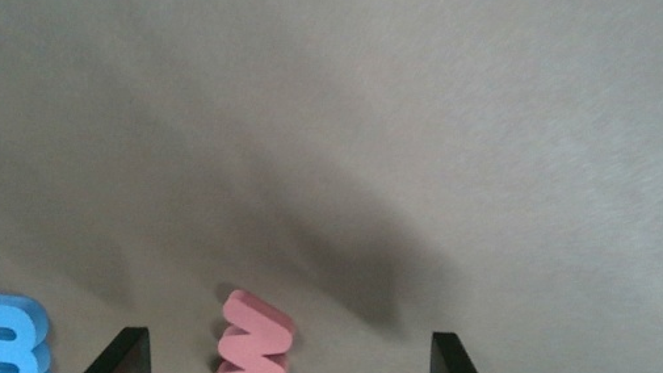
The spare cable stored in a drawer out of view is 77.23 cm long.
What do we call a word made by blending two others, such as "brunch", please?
A portmanteau

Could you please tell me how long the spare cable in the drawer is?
77.23 cm

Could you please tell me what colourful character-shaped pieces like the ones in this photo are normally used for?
Learning letters or numbers

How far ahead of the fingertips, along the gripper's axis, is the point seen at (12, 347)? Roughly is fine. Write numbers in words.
Twelve millimetres.

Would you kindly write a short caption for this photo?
Two colourful character-shaped pieces lie near the tips of a dark gripper.

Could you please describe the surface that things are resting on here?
It is a plain, greyish-beige surface with soft shadows across it.

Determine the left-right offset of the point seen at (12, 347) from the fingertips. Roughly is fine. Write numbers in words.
Left by ninety-eight millimetres.

